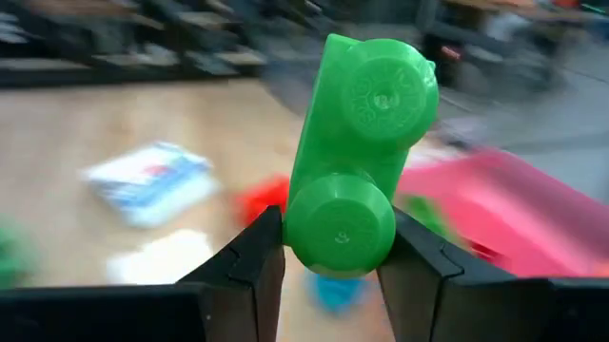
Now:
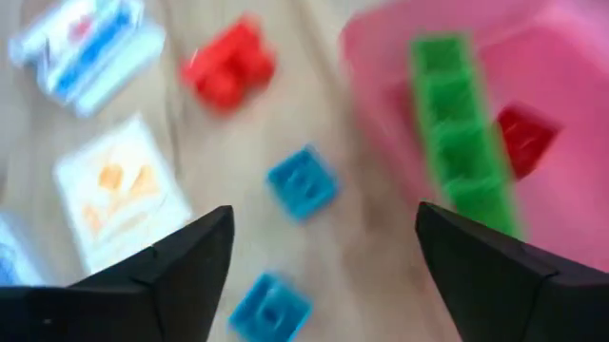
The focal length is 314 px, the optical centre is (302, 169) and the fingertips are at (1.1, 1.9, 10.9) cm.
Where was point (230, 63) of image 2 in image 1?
[269, 196]
